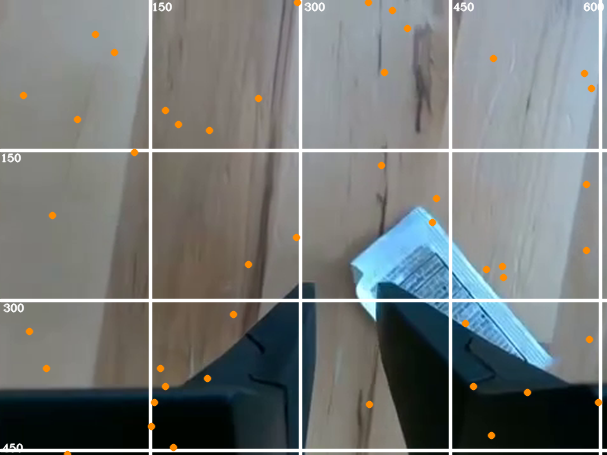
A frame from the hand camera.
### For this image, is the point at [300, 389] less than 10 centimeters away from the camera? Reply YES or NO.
YES.

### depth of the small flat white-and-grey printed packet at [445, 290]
11.2 centimeters.

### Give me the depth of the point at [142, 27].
11.4 centimeters.

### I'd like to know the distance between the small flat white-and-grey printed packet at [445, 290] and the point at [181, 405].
9.2 centimeters.

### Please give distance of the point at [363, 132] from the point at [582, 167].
6.5 centimeters.

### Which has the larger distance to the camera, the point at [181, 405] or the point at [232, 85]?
The point at [232, 85].

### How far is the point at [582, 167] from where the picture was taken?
11.6 centimeters.

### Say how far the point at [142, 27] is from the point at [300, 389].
10.4 centimeters.

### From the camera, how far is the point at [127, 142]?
11.4 centimeters.

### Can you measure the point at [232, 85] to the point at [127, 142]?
3.3 centimeters.

